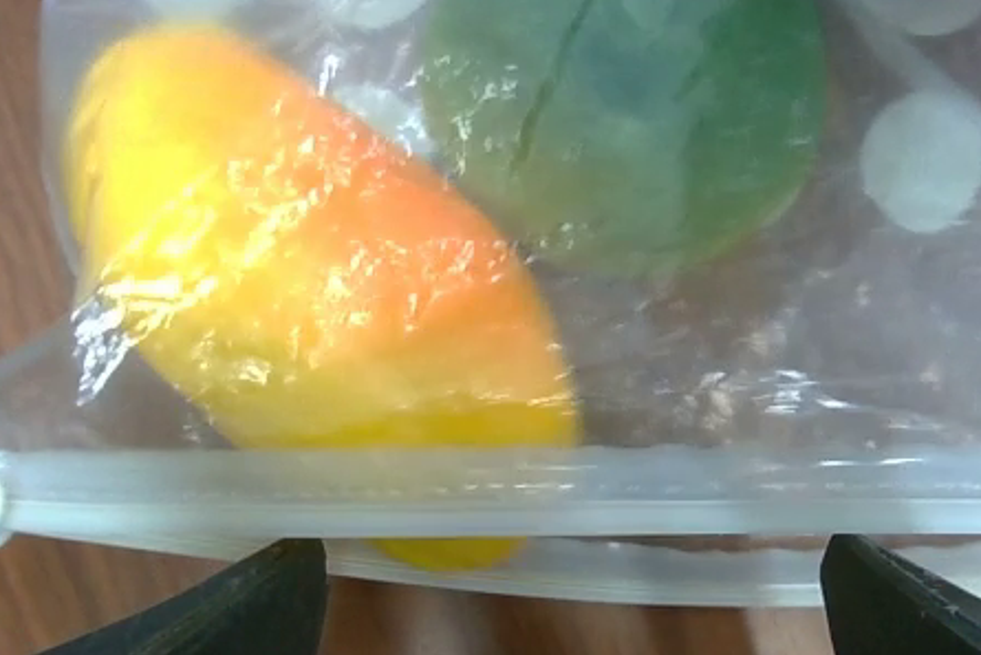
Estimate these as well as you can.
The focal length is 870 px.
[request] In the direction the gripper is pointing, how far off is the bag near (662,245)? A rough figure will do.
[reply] 6 centimetres
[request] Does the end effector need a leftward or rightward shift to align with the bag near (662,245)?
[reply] right
